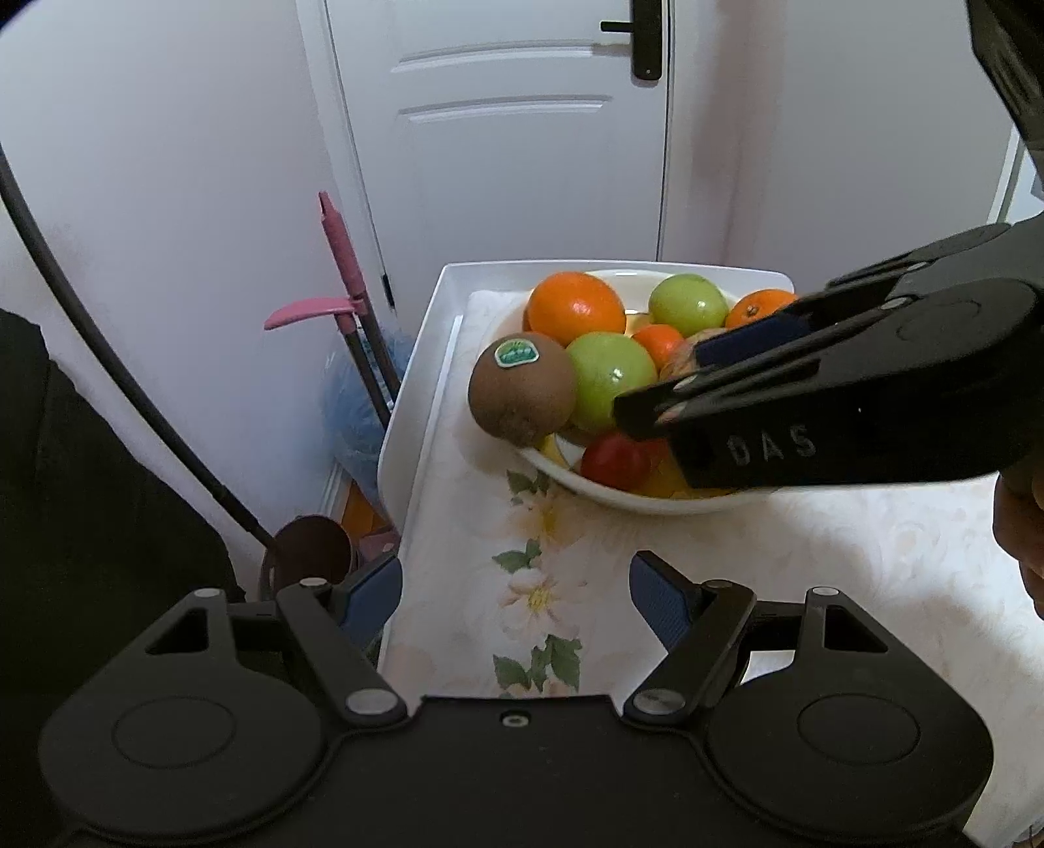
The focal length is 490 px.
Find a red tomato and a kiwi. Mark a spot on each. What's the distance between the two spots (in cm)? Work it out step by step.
Red tomato: at (614, 460), depth ≈ 21.7 cm
Kiwi: at (523, 378), depth ≈ 20.3 cm
Offset across the image ≈ 5.4 cm
Depth offset = 21.7 − 20.3 = 1.4 cm
Distance = √(offset across the image² + depth offset²) = √(5.4² + 1.4²) = 5.6 cm
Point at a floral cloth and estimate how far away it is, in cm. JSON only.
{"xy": [516, 605], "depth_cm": 20.9}
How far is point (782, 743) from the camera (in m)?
0.047
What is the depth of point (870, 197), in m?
0.504
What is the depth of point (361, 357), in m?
0.537
